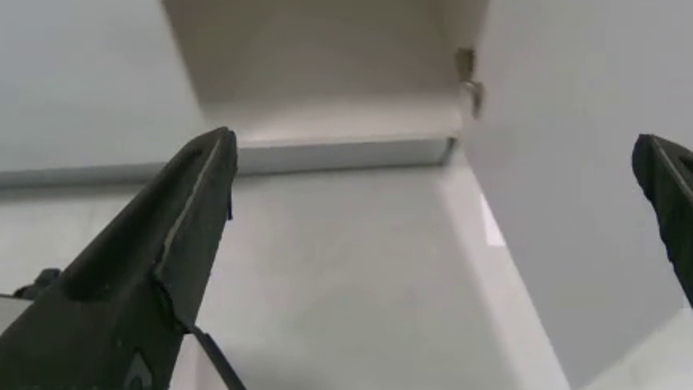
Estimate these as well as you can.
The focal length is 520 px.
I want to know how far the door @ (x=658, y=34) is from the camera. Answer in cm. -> 32.6 cm.
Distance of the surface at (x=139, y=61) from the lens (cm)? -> 61.9 cm.
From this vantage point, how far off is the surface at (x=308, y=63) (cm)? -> 83.3 cm.
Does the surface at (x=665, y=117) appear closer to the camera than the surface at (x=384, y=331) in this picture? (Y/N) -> Y.
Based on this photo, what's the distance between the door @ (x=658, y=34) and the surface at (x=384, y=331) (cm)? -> 52.7 cm.
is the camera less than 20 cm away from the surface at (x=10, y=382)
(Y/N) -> Y.
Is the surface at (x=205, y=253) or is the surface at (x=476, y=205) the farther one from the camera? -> The surface at (x=476, y=205).
